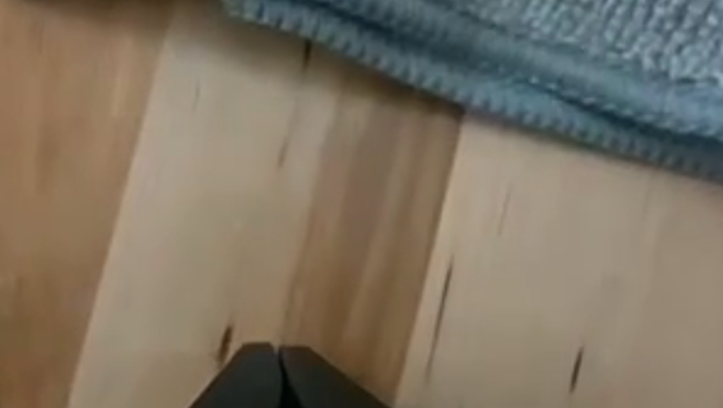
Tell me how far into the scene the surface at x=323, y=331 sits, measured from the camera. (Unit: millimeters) Around 109 millimeters.
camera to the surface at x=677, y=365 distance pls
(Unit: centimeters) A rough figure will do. It's 12 centimeters away.
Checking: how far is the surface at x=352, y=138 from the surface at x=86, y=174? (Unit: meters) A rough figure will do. Looks like 0.04 meters.
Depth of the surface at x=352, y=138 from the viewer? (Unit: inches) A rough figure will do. I'd say 4 inches.
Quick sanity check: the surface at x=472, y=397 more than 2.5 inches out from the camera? yes
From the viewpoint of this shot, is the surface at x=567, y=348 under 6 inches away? yes
